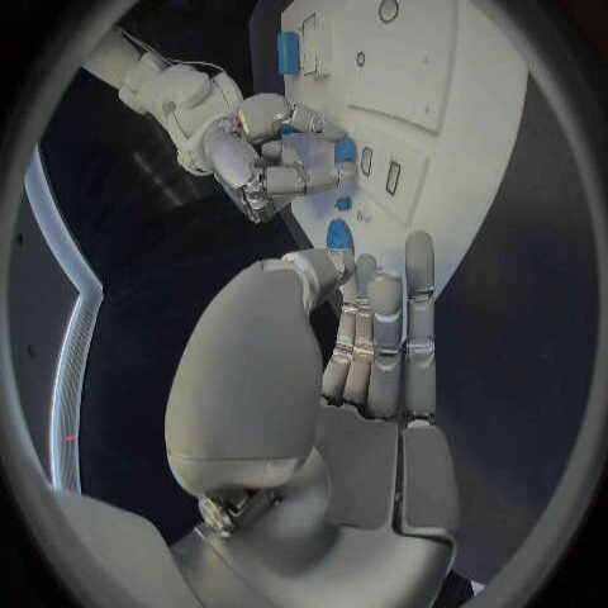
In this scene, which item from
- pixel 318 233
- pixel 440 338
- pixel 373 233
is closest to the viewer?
pixel 440 338

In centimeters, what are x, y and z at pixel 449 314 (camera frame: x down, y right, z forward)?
(0.9, 12.7, 12.1)

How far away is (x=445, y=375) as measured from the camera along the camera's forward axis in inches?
5.36

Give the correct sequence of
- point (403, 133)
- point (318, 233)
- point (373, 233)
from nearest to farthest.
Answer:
point (403, 133) → point (373, 233) → point (318, 233)

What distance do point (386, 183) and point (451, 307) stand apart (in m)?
0.11

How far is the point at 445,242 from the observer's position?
105 millimetres

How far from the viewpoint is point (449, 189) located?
8.6 cm

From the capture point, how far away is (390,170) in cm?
12.4

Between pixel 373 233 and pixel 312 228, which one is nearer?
pixel 373 233

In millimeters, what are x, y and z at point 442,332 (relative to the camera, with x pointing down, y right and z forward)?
(23, 130, 131)

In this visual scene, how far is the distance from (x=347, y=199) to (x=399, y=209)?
0.277 feet

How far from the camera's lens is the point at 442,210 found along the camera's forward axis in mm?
98

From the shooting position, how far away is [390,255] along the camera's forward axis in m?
0.17

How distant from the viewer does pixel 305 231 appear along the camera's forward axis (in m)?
0.39

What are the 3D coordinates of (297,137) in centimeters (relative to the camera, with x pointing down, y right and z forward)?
(-23.8, -1.7, 25.4)

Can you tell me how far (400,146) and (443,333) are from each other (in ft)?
0.46

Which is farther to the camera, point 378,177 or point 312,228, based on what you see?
point 312,228

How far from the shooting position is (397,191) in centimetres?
12.6

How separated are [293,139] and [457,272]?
0.32 m

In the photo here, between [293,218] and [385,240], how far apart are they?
1.077 ft

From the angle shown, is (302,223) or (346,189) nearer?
(346,189)

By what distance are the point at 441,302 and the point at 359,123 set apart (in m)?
0.16

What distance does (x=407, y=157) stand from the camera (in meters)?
0.10
